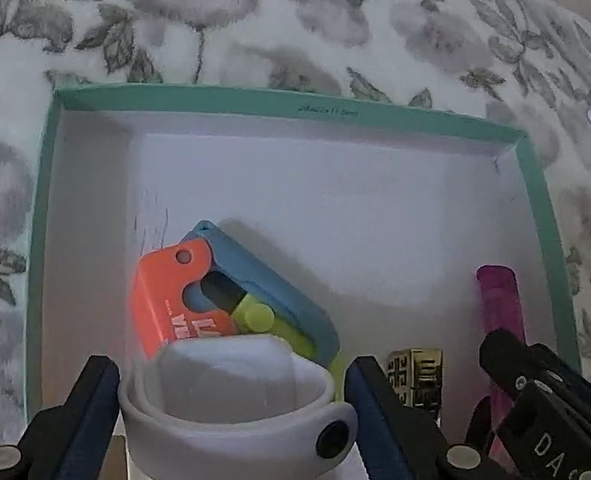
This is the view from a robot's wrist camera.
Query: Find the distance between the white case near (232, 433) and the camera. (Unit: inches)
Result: Roughly 3.5 in.
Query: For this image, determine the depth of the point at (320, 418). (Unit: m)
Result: It's about 0.092 m away.
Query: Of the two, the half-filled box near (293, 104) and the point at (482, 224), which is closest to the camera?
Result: The closer one is the half-filled box near (293, 104).
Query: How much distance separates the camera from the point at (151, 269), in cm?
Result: It's about 15.4 cm away.
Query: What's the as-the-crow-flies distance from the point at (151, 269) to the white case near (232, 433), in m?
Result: Roughly 0.081 m.
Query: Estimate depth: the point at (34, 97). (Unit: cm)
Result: That's 18.4 cm.
